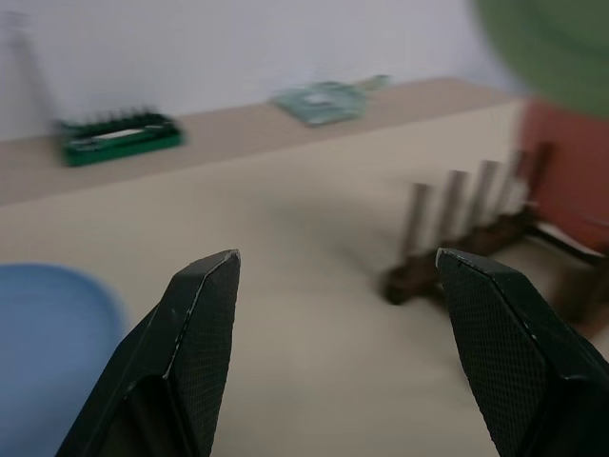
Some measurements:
I'd like the distance from the camera to the rack at <460, 242>. Answer in meters. Round it. Tell me briefly.
Maybe 0.32 m.
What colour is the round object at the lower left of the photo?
The round object at the lower left is blue.
Please report the distance between the lens and the spot at <237, 275>. Answer in meters. Round it. Tell me briefly.
I'd say 0.10 m.
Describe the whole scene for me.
Two black gripper fingers reach over a pale surface, with a blue round object on the left and a brown pegged rack on the right. Further back are a green rack-like item and a flat, pale green item near a light wall. Part of a green rounded object shows at the top right, with something reddish below it, and much of the view is blurry.
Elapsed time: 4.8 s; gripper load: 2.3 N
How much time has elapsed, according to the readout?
4.8 s
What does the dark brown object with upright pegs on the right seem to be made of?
It seems to be made of dark wood.
What depth would a depth sensor at the camera report for the spot at <348, 78>? Answer in meters. Round it. Tell me briefly.
I'd say 0.74 m.
